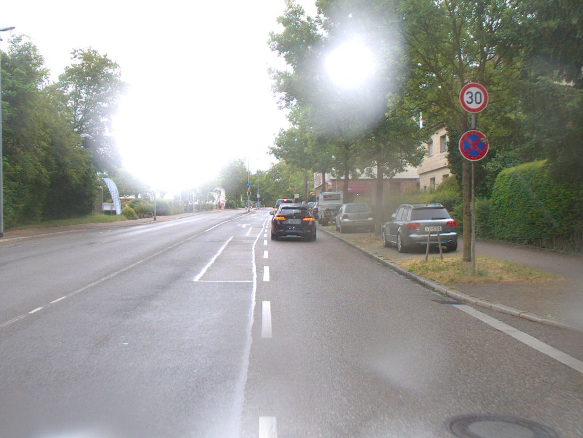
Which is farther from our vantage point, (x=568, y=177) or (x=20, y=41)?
(x=20, y=41)

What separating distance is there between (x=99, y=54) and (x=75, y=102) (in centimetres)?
404

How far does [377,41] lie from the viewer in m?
17.0

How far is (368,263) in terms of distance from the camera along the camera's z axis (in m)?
18.4

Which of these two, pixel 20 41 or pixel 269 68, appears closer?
pixel 269 68

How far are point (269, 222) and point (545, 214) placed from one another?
11.6 m

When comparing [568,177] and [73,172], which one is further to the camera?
[73,172]

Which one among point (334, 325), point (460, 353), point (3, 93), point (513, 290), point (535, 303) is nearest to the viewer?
point (460, 353)

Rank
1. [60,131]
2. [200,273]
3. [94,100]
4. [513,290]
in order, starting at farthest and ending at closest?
[94,100]
[60,131]
[200,273]
[513,290]

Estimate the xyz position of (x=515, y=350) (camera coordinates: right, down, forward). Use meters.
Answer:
(2.43, 1.36, 7.65)

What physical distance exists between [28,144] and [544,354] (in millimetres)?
39393

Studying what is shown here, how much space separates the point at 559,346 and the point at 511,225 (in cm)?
1521

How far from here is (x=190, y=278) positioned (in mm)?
14288

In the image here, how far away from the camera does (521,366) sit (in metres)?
6.89

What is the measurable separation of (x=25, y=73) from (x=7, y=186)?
6332 mm

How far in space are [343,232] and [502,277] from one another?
20.2m

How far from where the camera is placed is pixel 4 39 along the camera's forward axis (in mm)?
42104

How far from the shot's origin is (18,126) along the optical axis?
41.2 meters

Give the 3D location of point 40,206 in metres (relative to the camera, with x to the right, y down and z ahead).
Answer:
(-17.55, -0.82, 48.82)

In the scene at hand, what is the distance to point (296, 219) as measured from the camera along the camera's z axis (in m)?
28.5

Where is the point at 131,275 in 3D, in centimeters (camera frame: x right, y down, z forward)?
(-340, 114, 1493)

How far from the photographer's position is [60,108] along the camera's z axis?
50.8 meters

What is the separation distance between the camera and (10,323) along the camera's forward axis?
8949mm
